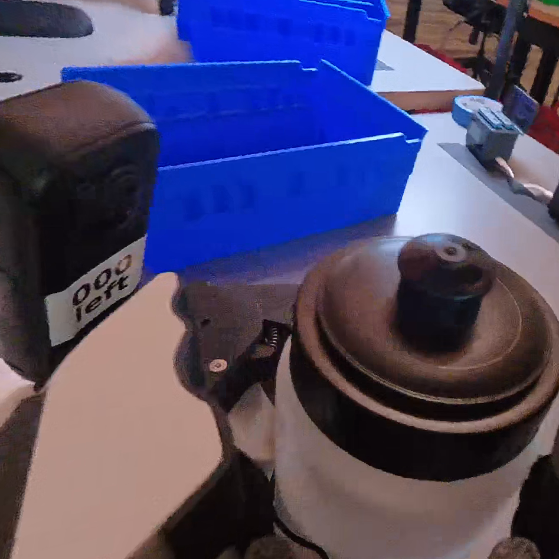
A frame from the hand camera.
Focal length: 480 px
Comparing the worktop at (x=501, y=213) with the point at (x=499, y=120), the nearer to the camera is the worktop at (x=501, y=213).
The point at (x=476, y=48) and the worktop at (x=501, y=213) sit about 3.52 m from each other.
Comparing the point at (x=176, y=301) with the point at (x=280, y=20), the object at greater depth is the point at (x=280, y=20).
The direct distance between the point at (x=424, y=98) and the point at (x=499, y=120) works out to 0.17 m.
